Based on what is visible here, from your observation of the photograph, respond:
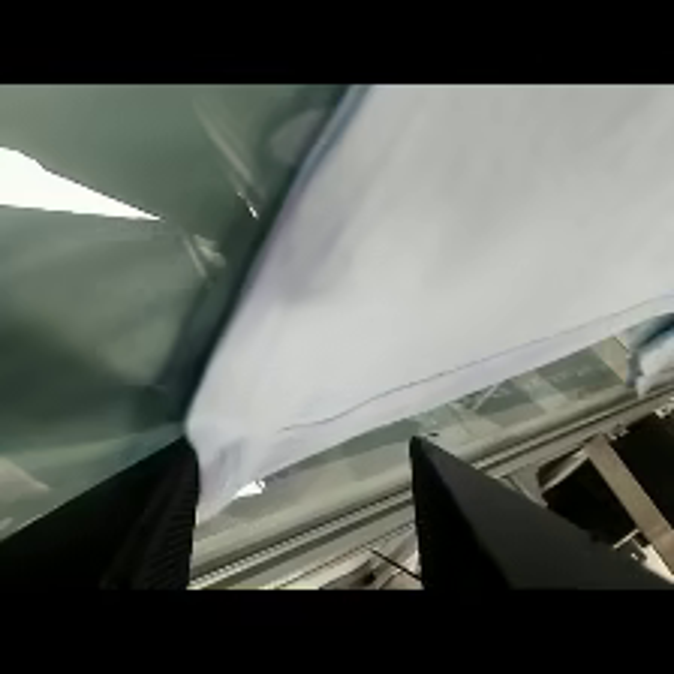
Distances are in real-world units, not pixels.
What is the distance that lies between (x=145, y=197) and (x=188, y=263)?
1.9cm

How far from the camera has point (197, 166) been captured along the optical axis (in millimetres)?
118

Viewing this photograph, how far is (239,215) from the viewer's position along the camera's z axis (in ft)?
0.43

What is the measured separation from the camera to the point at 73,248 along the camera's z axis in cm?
11.7

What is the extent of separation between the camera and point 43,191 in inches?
4.20

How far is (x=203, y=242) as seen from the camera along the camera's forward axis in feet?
0.43

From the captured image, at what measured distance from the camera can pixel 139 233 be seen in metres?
0.12

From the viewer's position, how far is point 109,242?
0.12m

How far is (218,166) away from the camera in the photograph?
121 millimetres

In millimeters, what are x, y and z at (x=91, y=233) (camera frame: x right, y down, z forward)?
(-36, -19, 117)

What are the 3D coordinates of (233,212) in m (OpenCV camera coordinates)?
(-0.015, -0.025, 0.130)

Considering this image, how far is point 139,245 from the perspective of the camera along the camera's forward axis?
124 mm

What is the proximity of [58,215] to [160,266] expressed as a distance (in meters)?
0.02

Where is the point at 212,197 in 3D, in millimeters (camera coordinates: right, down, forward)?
(-18, -26, 125)
